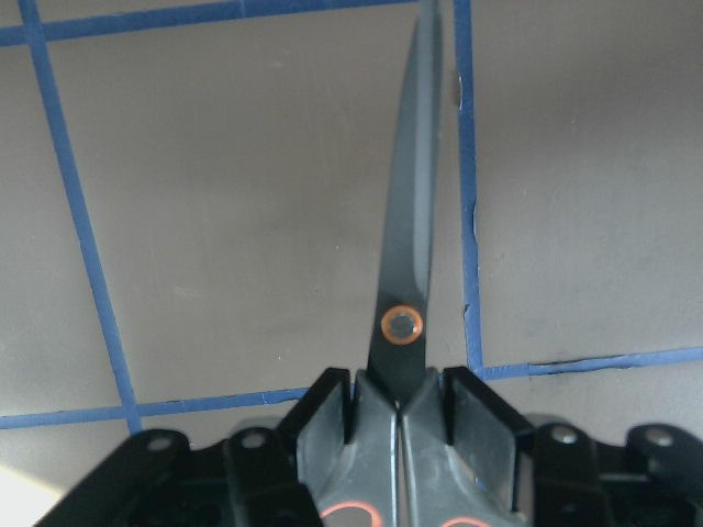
Input: depth of the point at (614, 450)
A. 19.2 cm
B. 6.0 cm
C. 10.7 cm
D. 34.4 cm
Output: C.
Input: Is the point at (131, 347) or the point at (64, 49) the nearer one?
A. the point at (64, 49)
B. the point at (131, 347)
Output: A.
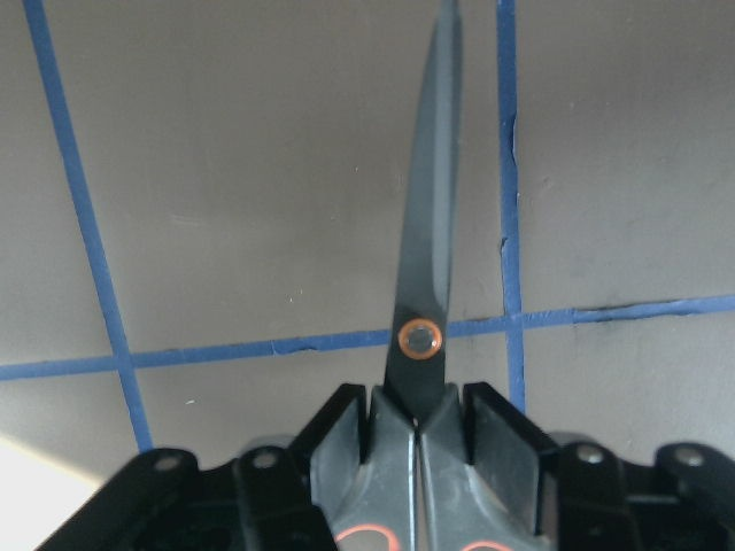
Input: depth of the point at (507, 110)
A. 15.0 cm
B. 28.5 cm
C. 54.1 cm
D. 7.9 cm
Output: B.
Input: Is the point at (14, 315) or the point at (430, 103) the nearer one?
A. the point at (14, 315)
B. the point at (430, 103)
Output: B.
